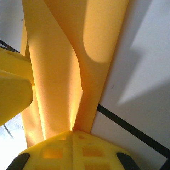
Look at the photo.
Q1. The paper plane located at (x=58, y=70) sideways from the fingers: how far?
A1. 0.9 centimeters to the left

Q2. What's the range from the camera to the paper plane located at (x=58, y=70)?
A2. 8.7 centimeters

